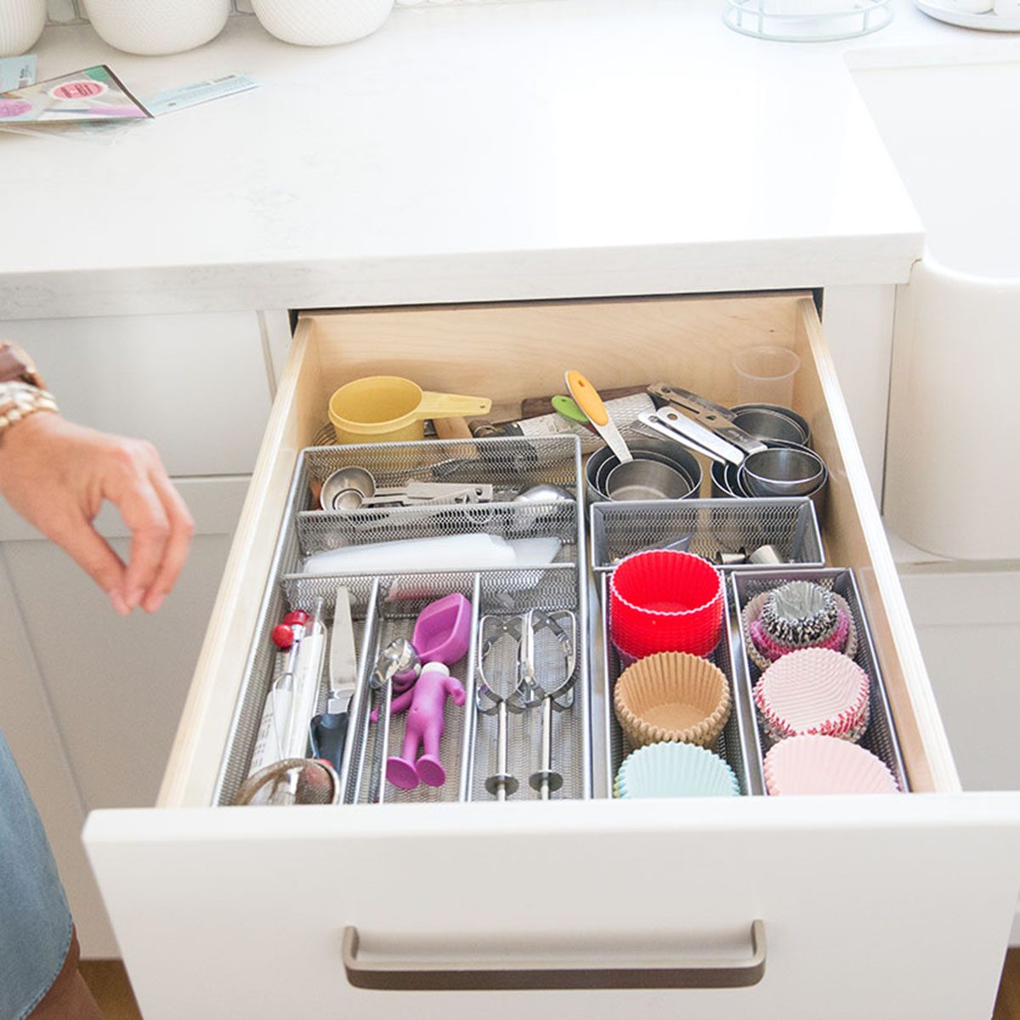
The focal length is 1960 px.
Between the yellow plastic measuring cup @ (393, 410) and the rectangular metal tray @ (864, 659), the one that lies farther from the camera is the yellow plastic measuring cup.
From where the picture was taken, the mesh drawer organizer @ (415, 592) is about 5 ft away.
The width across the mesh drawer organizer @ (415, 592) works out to 1 ft.
